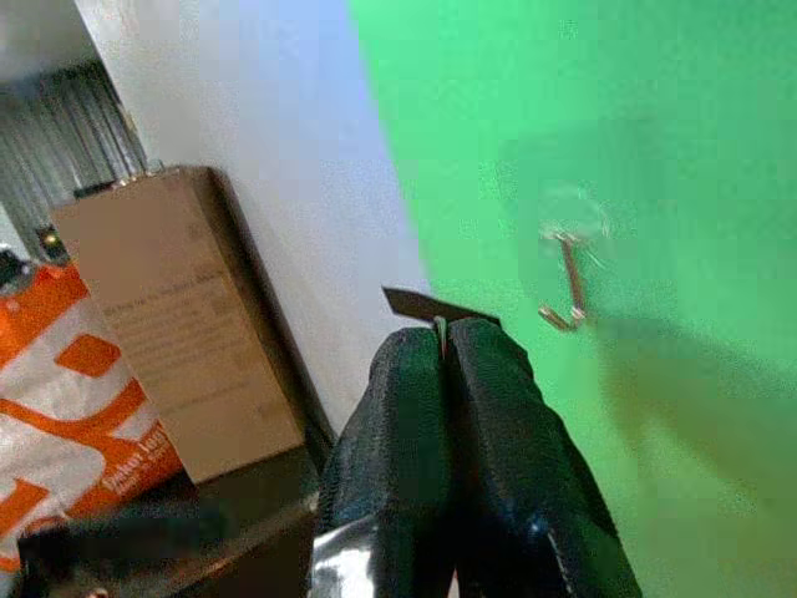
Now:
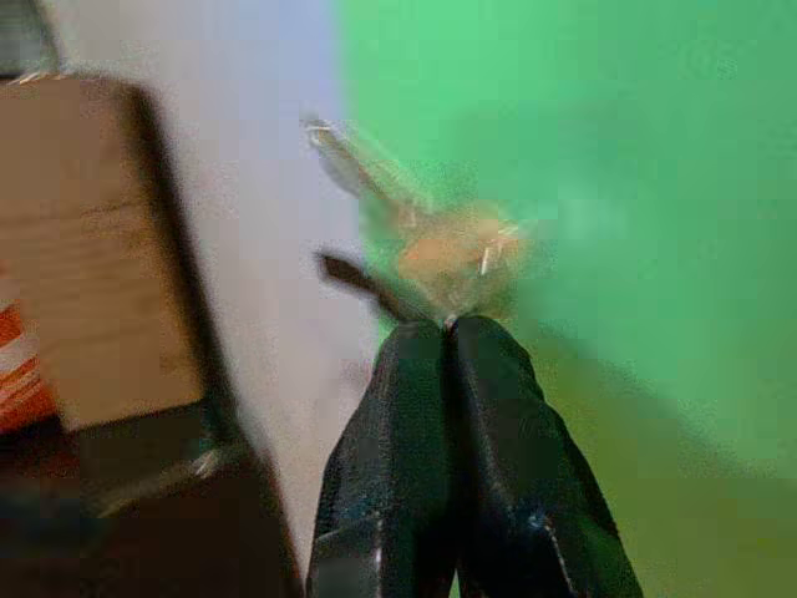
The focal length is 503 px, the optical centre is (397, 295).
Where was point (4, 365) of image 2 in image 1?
[132, 433]
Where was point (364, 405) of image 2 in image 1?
on the gripper
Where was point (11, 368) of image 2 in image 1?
[138, 434]
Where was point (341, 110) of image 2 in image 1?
[385, 166]
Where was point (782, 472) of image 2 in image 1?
out of view
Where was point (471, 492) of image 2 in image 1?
on the gripper
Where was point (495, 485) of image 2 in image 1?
on the gripper
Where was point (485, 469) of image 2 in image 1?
on the gripper
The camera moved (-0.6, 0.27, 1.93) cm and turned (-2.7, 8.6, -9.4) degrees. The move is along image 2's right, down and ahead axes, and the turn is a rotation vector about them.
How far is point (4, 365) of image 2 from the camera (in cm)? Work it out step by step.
Match in image 1: (132, 433)
Lens distortion: small
With the camera's turn undone = (132, 433) rotated by (2.7, -8.6, 9.4) degrees = (10, 365)
Disparity in x = 10 - 4 = 6 px, too small to triangulate
Estimated depth: about 61.3 cm
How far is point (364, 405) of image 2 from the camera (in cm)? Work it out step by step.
Match in image 1: it moves with the camera, so can't triangulate
Estimated depth: about 7.4 cm
